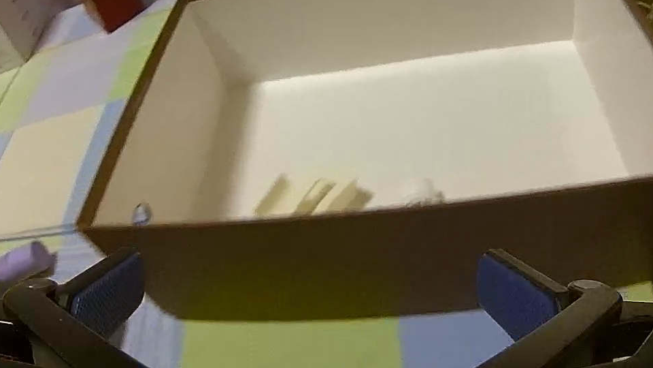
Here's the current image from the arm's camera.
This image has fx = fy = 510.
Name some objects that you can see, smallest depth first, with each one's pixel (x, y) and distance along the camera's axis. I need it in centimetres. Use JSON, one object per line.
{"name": "small beige plastic object", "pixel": [343, 197], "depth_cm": 37.6}
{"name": "small beige plastic object", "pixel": [319, 189], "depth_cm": 38.2}
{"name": "small beige plastic object", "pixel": [271, 203], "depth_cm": 39.2}

